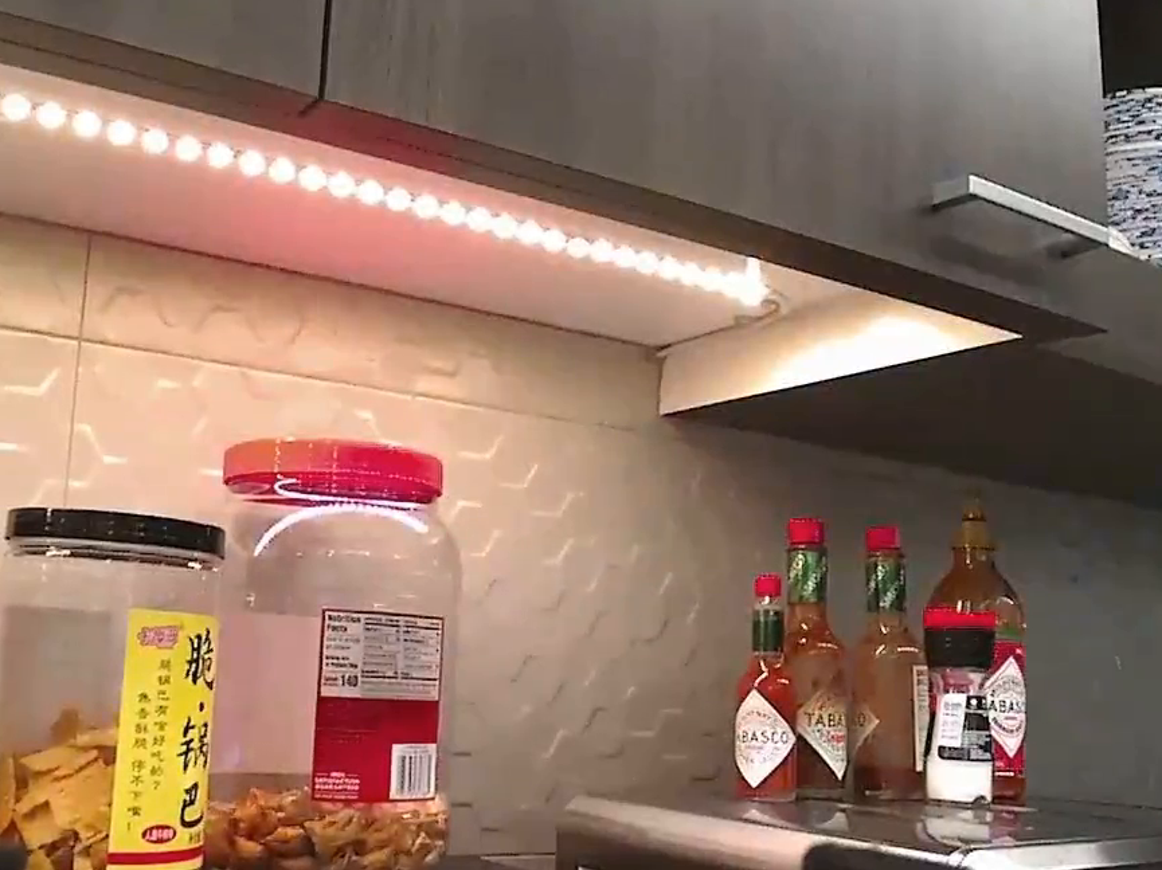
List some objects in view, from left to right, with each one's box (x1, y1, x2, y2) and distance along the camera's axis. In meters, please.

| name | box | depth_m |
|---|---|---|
| hot sauce bottle | [731, 573, 799, 799] | 0.778 |
| hot sauce bottle | [783, 517, 853, 798] | 0.808 |
| hot sauce bottle | [852, 525, 928, 799] | 0.814 |

